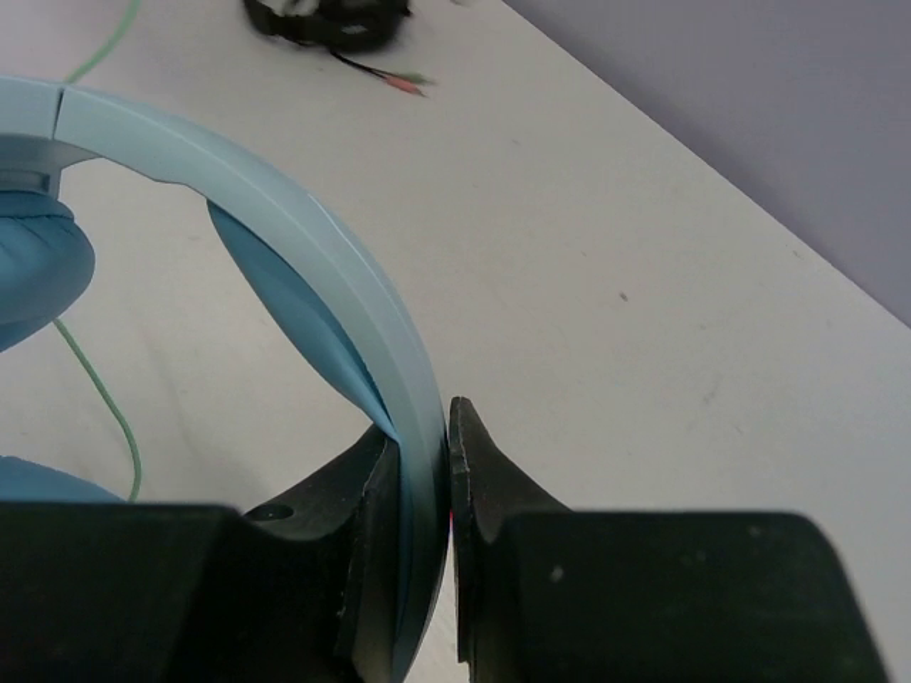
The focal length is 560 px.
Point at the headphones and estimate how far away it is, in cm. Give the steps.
Position in the image: (339, 24)
Edge pixels: (254, 26), (397, 26)
Span in the image = 397 − 254 = 143 px
Real span ≈ 15.9 cm
Distance = focal length × real span / span in the image = 560 × 15.9 / 143 = 62.3 cm
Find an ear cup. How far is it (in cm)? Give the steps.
Position in the image: (46, 252)
Edge pixels: (47, 197), (47, 323)
Span in the image = 323 − 197 = 126 px
Real span ≈ 2.9 cm
Distance = focal length × real span / span in the image = 560 × 2.9 / 126 = 12.9 cm
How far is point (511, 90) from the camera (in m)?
0.632
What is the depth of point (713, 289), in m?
0.518
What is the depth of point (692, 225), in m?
0.559
